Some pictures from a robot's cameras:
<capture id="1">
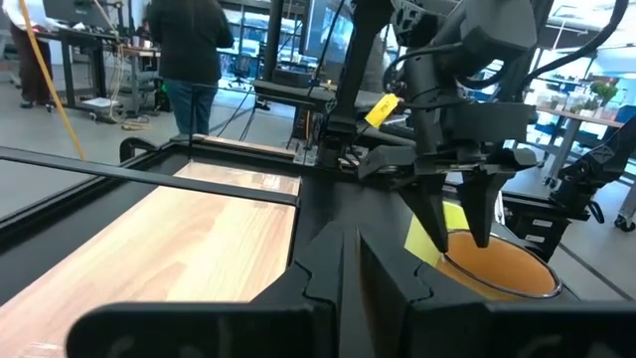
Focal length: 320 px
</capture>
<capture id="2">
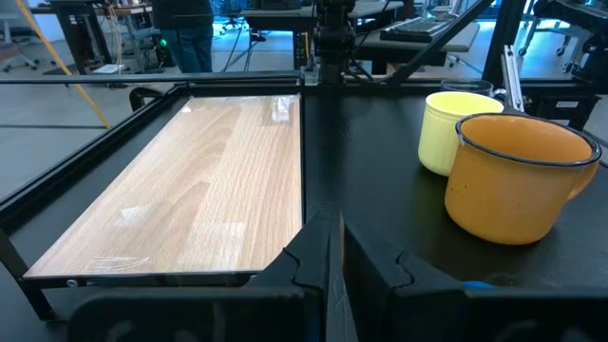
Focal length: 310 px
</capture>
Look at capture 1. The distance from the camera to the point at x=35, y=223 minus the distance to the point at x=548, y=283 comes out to 0.110 m.
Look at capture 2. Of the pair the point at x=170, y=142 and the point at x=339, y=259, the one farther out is the point at x=170, y=142.
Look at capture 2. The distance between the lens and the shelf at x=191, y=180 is 0.326 m.
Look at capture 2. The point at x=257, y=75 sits 0.774 m from the camera.
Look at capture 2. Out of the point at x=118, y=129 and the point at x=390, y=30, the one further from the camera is the point at x=390, y=30.
